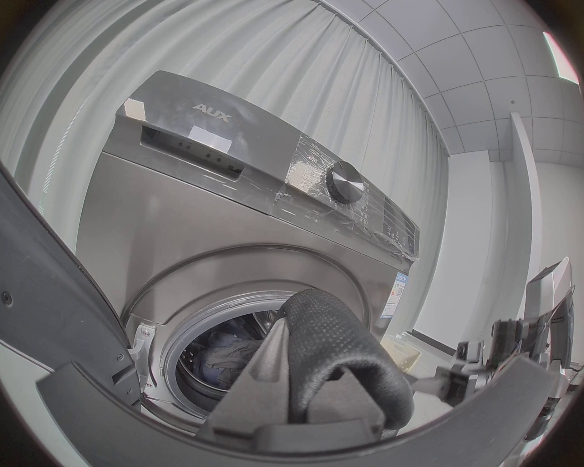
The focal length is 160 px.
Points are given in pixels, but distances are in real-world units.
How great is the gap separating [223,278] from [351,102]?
1.300 meters

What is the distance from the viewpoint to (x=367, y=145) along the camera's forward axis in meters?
0.974

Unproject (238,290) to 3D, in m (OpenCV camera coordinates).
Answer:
(-0.067, 0.071, 0.192)

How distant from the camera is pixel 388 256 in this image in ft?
0.952

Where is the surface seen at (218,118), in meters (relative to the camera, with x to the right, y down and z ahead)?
(-0.080, -0.126, 0.146)

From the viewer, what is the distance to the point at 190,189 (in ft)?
0.486

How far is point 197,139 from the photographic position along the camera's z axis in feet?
0.443

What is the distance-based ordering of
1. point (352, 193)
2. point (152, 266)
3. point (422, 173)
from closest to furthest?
point (152, 266), point (352, 193), point (422, 173)

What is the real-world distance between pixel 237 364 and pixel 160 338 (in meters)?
0.268

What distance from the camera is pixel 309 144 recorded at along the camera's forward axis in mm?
203

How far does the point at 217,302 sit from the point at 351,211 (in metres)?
0.218

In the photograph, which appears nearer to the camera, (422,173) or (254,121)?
(254,121)

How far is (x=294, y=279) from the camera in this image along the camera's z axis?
8.77 inches

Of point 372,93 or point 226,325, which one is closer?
point 226,325

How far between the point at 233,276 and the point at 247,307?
4.3cm

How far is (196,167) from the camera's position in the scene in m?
0.148

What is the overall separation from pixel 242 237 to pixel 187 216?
0.063m

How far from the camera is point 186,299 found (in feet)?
0.544

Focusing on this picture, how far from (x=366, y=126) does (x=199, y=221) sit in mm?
1269

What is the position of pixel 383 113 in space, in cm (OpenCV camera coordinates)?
(77.1, -101.3, 105.5)

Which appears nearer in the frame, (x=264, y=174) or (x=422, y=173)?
(x=264, y=174)

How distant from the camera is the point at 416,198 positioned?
1342mm

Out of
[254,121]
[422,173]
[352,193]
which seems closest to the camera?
[254,121]
